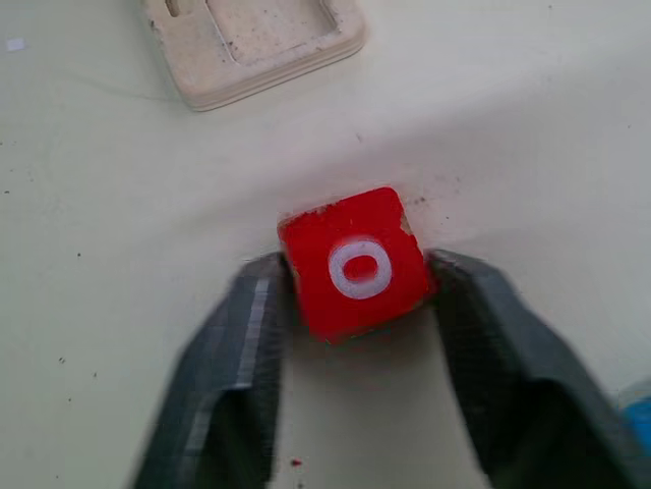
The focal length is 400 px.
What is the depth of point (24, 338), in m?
0.100
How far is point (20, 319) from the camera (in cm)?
10.2
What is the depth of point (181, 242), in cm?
10.7
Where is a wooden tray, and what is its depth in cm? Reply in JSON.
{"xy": [229, 50], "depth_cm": 12.0}
